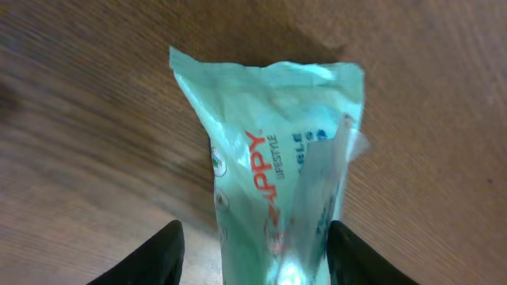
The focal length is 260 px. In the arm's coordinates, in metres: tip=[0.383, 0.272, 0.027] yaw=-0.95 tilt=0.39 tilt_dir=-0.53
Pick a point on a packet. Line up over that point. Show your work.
Packet: pixel (272, 108)
Going straight down, the gripper lands at: (250, 235)
Gap right in the image ≈ 0.011 m
Gap up in the image ≈ 0.046 m
Image right, in the arm's axes = (cos(yaw), sin(yaw)) = (cos(-0.95), sin(-0.95)) = (0.582, -0.813)
Image up, in the arm's axes = (-sin(yaw), cos(yaw)) = (0.813, 0.582)
Move = gap right · image right + gap up · image up = 0.011 · (0.582, -0.813) + 0.046 · (0.813, 0.582) = (0.044, 0.018) m
New position = tip + move = (0.383, 0.272) + (0.044, 0.018) = (0.427, 0.290) m
Length of the move = √(0.044² + 0.018²) = 0.048 m
Already lined up (within 0.02 m)? 0.048 ≥ 0.02, so no
